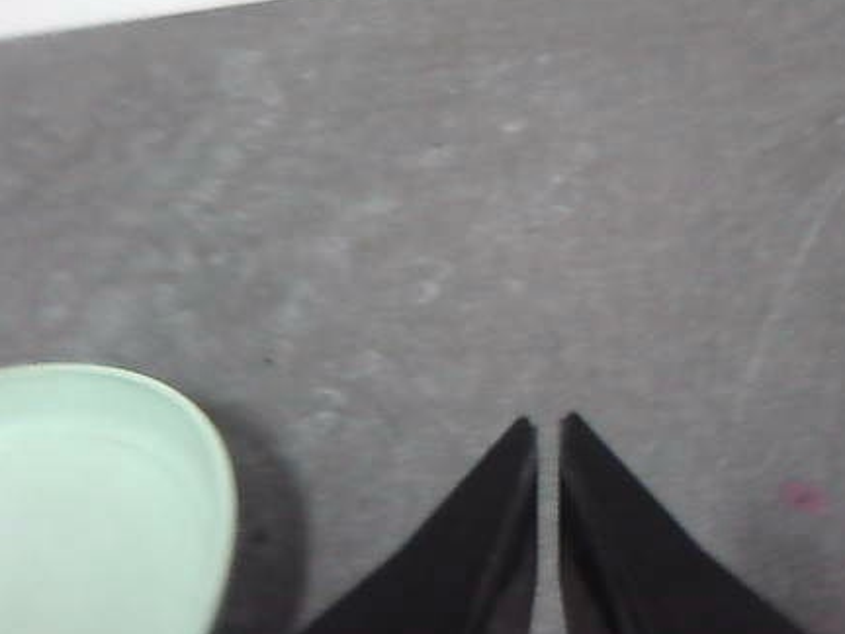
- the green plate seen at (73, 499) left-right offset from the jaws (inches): left by 6.0
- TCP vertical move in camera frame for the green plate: down
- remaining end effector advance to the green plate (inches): 5.2
